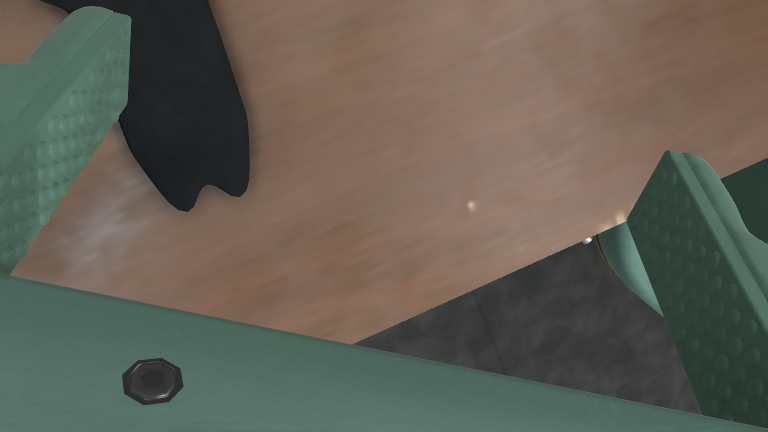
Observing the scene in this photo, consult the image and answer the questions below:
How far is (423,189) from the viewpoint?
12.72 inches

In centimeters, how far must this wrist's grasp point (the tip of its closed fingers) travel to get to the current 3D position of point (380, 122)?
15.9

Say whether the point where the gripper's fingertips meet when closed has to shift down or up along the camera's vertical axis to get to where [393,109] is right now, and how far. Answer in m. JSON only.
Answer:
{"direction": "up", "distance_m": 0.027}

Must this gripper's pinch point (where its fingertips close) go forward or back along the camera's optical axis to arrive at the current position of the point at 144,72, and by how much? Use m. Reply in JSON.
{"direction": "forward", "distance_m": 0.122}

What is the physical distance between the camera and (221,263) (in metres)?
0.317

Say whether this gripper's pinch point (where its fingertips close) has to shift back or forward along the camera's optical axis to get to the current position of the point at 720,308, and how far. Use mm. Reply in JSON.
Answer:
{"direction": "back", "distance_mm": 31}

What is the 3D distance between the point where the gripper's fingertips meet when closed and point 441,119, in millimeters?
165

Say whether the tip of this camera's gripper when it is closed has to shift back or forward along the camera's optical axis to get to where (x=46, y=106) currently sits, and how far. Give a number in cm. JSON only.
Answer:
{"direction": "back", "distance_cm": 4.3}

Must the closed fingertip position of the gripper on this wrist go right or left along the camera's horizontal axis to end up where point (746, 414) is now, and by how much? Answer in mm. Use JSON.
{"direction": "right", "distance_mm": 52}

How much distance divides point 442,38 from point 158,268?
0.512ft

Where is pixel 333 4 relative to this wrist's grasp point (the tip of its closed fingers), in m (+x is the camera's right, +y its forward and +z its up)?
(-0.023, 0.138, 0.066)

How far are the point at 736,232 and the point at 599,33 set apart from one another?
205 mm

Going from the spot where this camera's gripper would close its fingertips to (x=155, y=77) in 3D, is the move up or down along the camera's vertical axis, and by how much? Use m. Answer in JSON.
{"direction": "up", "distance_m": 0.034}

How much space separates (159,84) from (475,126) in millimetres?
133

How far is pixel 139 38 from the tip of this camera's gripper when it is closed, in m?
0.158

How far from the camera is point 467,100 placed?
0.313 metres

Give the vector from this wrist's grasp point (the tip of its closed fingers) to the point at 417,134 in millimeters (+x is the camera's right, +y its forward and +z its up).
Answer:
(11, 163, 17)

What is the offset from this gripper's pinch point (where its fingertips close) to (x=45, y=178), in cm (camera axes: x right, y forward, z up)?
(-5.5, -4.1, -1.3)

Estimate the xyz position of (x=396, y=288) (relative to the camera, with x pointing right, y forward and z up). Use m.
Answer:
(0.006, 0.337, -0.034)

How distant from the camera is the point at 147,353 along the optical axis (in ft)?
0.200
